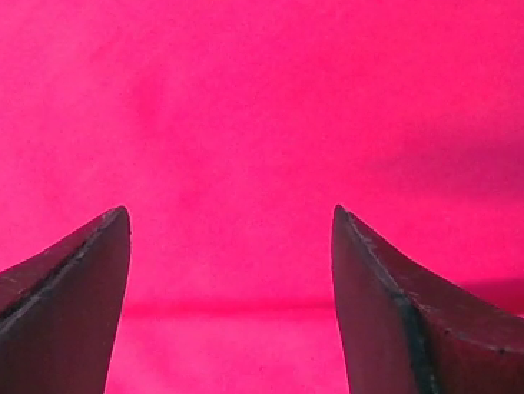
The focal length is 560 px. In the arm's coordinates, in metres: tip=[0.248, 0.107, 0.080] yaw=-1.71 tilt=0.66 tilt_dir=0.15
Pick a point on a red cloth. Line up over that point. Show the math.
Red cloth: pixel (228, 26)
Where the gripper would land: (275, 158)
Offset right in the picture ≈ -0.018 m
Offset up in the picture ≈ 0.049 m
Picture right, in the arm's axes = (cos(yaw), sin(yaw)) = (cos(-1.71), sin(-1.71)) = (-0.139, -0.990)
Picture up, in the arm's axes = (-sin(yaw), cos(yaw)) = (0.990, -0.139)
Move = offset right × picture right + offset up × picture up = -0.018 × (-0.139, -0.990) + 0.049 × (0.990, -0.139) = (0.051, 0.011) m
Target = tip + move = (0.248, 0.107) + (0.051, 0.011) = (0.299, 0.118) m
Distance to move = √(0.051² + 0.011²) = 0.052 m
Lined up before the move (within 0.02 m)? 0.052 ≥ 0.02, so no
